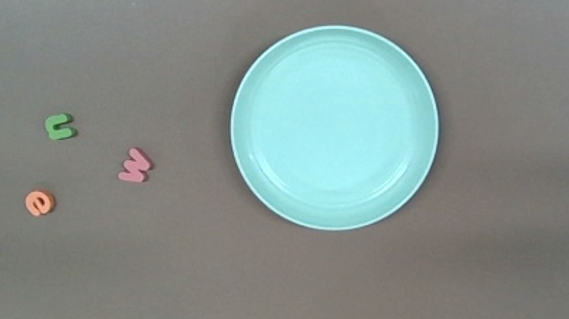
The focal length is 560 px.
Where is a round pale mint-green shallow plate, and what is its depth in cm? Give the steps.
Position in the image: (334, 120)
Opposite edges: (231, 128), (438, 128)
Size in the image = 438 - 231 = 207 px
Real size ≈ 19.8 cm
Depth = focal length * real size / size in the image = 560 * 19.8 / 207 = 53.6 cm
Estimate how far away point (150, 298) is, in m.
0.60
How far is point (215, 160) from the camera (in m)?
0.57
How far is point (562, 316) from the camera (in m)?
0.61
